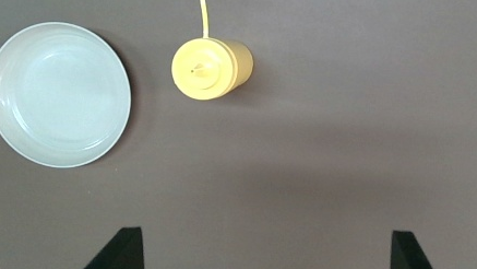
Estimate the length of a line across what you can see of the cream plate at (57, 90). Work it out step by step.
Physical span ≈ 19.7 cm
Opposite edges: (58, 23), (58, 166)
Span in the image = 166 - 23 = 143 px
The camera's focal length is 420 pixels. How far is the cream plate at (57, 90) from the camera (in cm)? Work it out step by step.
Depth = focal length * physical span / span in the image = 420 * 19.7 / 143 = 57.9 cm
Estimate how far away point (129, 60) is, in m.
0.585
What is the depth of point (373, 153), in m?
0.588
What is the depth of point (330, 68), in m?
0.580
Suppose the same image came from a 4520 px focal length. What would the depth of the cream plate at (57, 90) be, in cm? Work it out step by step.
Depth = focal length * physical span / span in the image = 4520 * 19.7 / 143 = 622.7 cm
